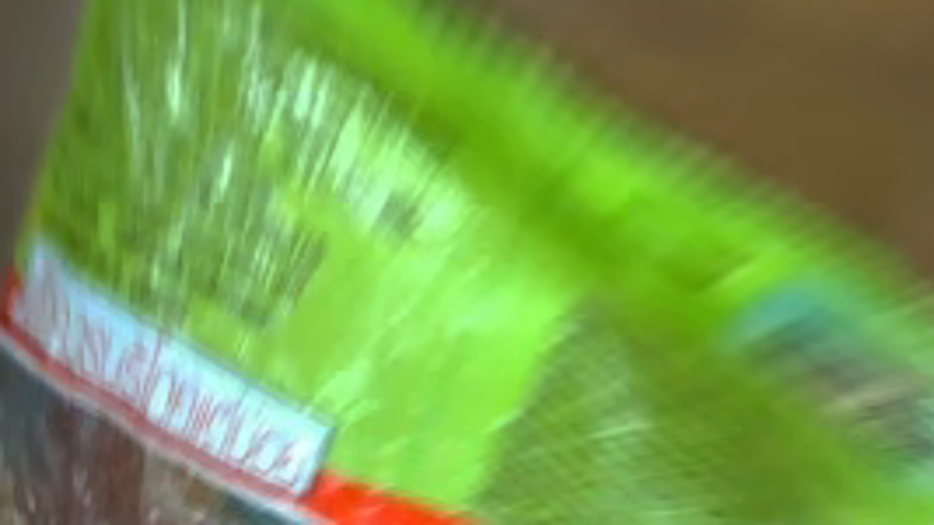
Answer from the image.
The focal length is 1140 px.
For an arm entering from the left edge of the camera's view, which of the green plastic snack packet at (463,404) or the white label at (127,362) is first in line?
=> The white label
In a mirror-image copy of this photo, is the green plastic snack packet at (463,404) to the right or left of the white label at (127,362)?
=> Left
